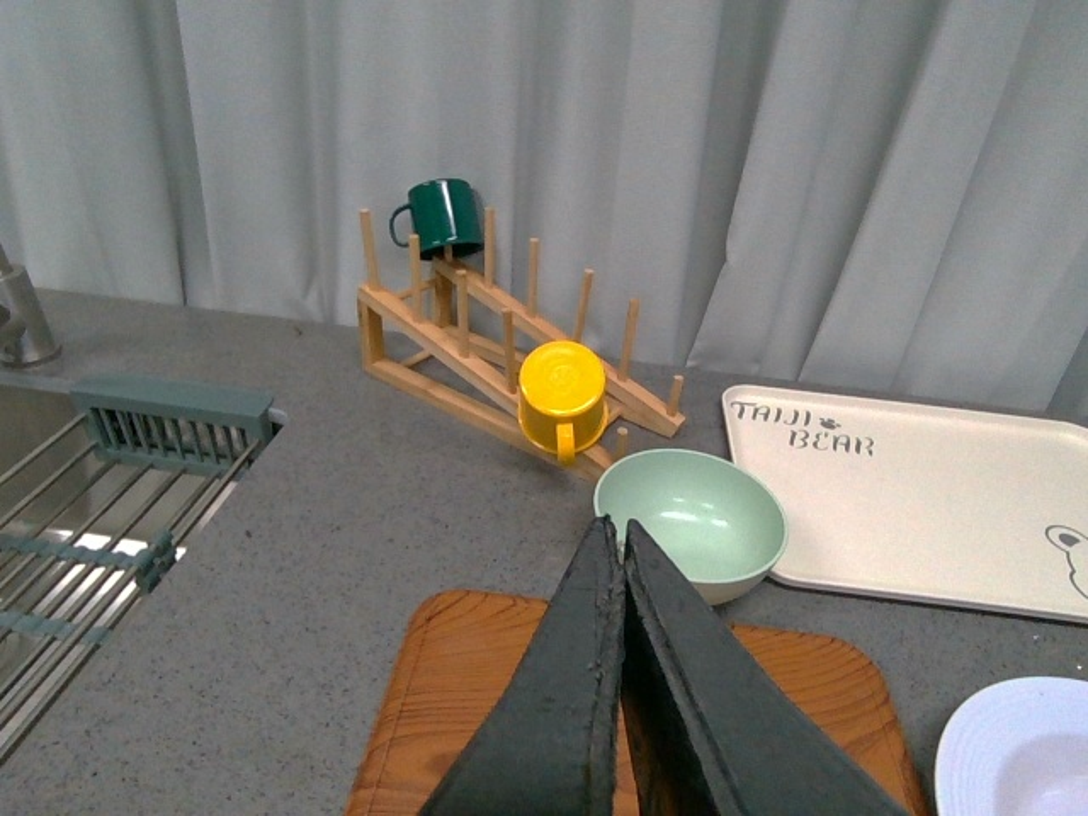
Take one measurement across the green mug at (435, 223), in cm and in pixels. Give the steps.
True size ≈ 7.1 cm
Opposite edges: (432, 181), (437, 250)
Apparent size = √((437 − 432)² + (250 − 181)²) = 69 px
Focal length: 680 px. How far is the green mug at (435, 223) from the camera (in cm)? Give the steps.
Distance from the camera = focal length × true size / apparent size = 680 × 7.1 / 69 = 70.0 cm
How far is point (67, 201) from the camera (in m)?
0.77
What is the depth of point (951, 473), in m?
0.64
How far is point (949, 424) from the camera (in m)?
0.71
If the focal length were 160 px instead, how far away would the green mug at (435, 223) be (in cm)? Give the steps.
Distance from the camera = focal length × true size / apparent size = 160 × 7.1 / 69 = 16.5 cm
